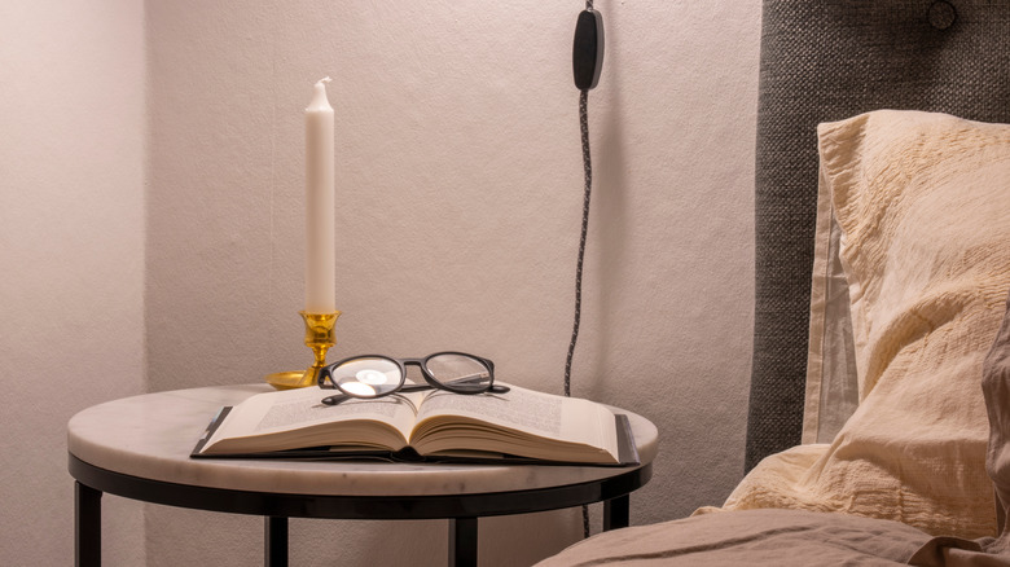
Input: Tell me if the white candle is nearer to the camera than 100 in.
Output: Yes.
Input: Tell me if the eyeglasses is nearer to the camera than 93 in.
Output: Yes.
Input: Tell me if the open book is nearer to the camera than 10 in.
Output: No.
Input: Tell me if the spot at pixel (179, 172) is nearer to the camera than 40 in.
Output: No.
